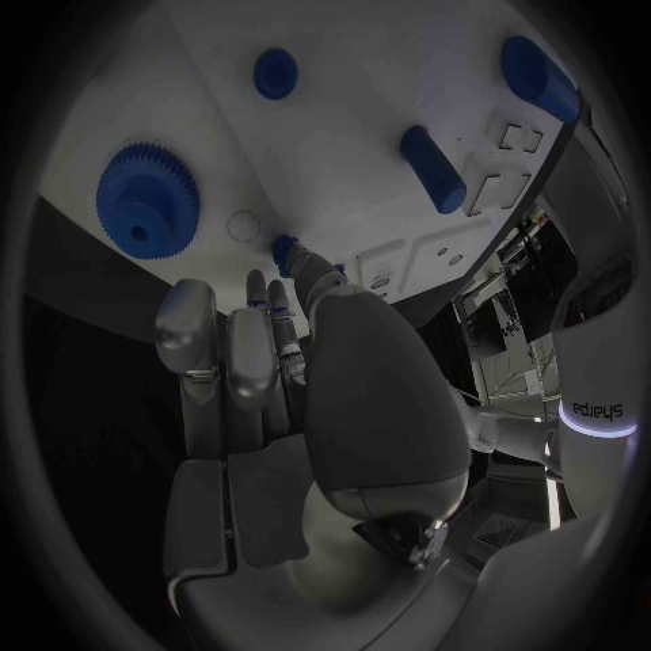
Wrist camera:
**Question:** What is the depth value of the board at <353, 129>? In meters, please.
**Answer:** 0.063 m, roughly.

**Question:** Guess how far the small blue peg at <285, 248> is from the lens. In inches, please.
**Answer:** The depth is 4.9 in.

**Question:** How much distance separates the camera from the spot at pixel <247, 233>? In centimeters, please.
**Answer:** Roughly 11.6 cm.

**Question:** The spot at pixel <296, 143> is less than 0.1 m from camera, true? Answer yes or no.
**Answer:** yes

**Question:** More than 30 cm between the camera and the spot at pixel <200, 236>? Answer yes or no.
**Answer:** no

